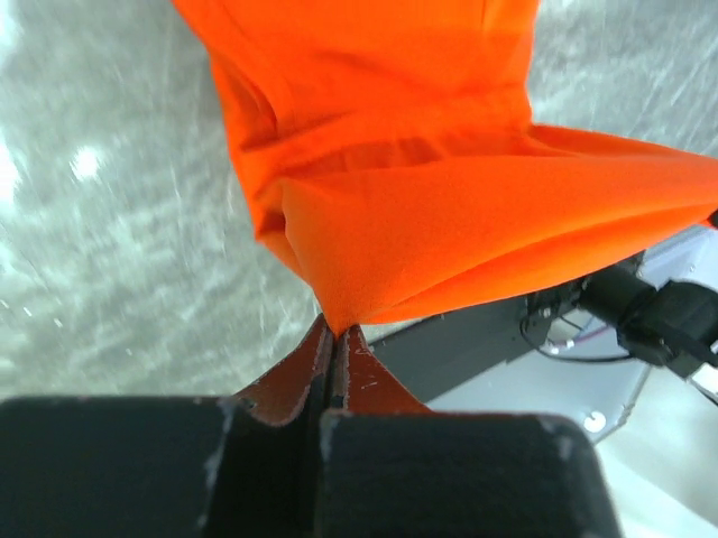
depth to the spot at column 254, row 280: 293 mm
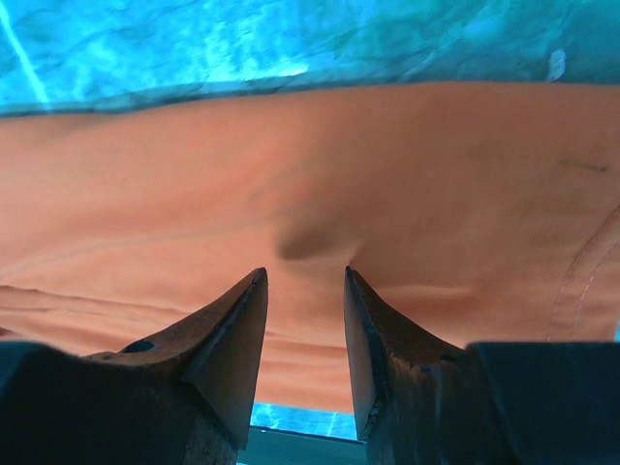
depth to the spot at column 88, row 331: 251 mm
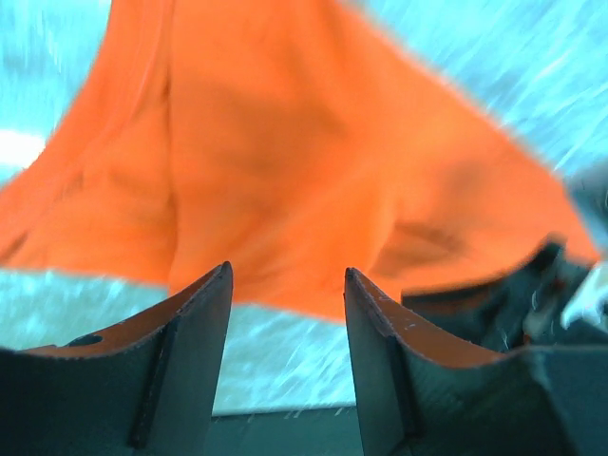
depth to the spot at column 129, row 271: 247 mm
